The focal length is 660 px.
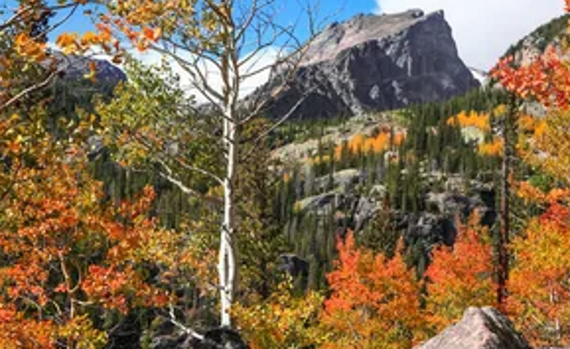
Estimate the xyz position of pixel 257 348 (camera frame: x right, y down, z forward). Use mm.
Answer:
(-710, 4184, 16578)

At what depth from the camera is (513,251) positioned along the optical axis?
40.4 meters

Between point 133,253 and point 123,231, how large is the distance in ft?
4.64

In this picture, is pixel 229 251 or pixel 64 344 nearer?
pixel 229 251

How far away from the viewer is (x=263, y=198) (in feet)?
145

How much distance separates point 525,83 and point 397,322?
2856cm

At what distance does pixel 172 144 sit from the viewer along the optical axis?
662 inches

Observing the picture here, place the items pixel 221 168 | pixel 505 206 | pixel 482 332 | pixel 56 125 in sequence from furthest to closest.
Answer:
pixel 505 206
pixel 221 168
pixel 482 332
pixel 56 125

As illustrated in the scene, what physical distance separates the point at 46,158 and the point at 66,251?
1040 centimetres

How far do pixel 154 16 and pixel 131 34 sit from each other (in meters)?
0.74

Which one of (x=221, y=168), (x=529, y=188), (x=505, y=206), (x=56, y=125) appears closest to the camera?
(x=56, y=125)

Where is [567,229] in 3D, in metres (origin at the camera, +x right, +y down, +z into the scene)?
(11.81, 2.22, 28.74)

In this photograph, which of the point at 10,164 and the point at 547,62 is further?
the point at 547,62

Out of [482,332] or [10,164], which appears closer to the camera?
[10,164]

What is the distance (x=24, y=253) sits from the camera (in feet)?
66.9

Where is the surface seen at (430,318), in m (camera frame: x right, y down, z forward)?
(8.43, 8.25, 40.00)

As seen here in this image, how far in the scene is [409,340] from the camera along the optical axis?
4380 cm

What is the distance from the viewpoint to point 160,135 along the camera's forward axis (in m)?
16.5

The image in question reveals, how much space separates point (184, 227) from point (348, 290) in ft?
84.4

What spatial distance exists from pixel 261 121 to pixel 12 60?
994cm

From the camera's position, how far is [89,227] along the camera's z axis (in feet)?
62.8

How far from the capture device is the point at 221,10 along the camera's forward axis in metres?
16.2

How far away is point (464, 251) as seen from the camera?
154ft
